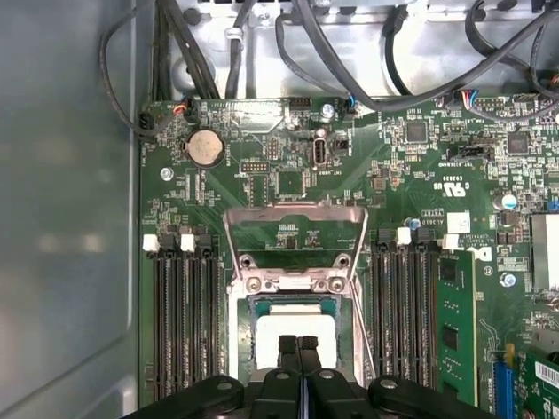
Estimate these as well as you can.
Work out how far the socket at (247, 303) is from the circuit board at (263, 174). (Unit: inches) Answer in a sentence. I get 2.9 inches.
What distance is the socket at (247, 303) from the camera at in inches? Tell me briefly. 7.8 inches.
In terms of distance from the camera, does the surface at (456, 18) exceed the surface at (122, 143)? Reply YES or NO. YES
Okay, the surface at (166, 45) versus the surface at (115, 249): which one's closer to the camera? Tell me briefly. The surface at (115, 249), I think.
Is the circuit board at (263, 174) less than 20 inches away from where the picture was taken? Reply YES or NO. YES
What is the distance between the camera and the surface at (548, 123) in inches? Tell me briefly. About 8.0 inches.
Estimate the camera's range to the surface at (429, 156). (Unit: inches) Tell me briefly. Depth: 8.0 inches.
